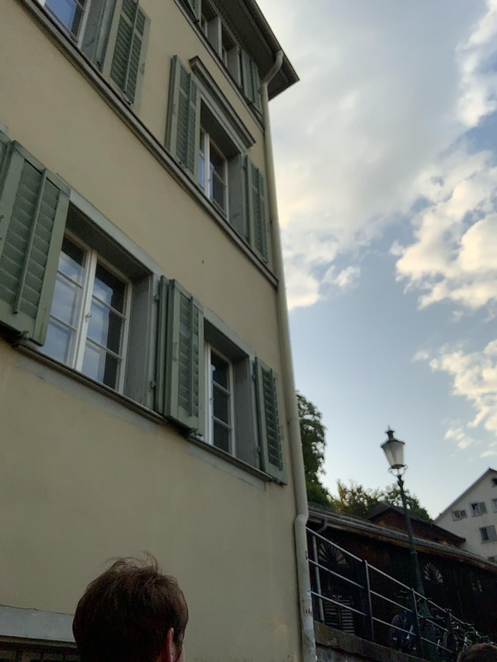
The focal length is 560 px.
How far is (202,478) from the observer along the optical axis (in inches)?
166

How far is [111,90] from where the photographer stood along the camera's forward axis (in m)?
4.73

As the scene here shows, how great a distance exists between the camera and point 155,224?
4.74 m

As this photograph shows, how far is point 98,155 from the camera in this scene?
429 cm

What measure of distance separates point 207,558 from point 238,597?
1.62 feet

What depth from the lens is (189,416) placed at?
165 inches

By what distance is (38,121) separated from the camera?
12.3 feet

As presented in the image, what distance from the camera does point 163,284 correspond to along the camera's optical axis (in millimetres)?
4434

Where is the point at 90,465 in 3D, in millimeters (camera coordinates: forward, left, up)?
(3201, 911, -781)

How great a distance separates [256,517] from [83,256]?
2599 millimetres

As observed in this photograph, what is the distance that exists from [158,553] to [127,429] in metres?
0.79

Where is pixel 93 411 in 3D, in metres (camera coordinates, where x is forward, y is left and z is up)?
(3.36, 0.94, -0.49)

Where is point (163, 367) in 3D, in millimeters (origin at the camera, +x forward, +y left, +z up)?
(4109, 636, -279)

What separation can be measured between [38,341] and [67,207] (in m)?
1.11

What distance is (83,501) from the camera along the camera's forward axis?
3.06 m

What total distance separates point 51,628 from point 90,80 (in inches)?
154

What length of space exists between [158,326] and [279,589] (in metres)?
2.62

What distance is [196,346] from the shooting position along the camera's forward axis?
457 cm
